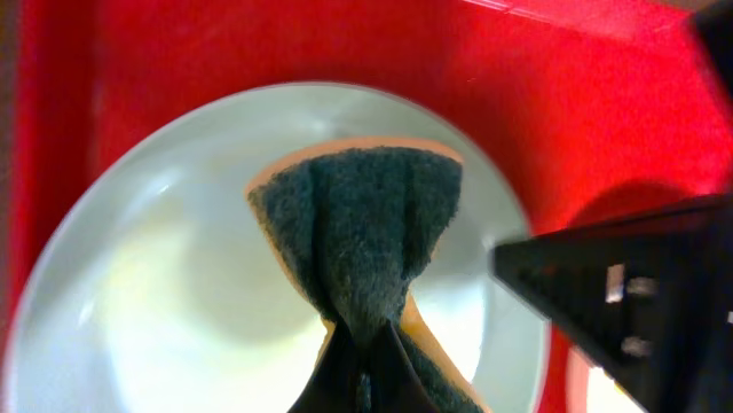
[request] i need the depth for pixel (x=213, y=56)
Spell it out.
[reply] six inches
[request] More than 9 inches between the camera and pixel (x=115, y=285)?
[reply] no
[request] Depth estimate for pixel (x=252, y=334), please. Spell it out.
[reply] six inches
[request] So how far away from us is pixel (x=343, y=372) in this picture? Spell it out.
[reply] three inches
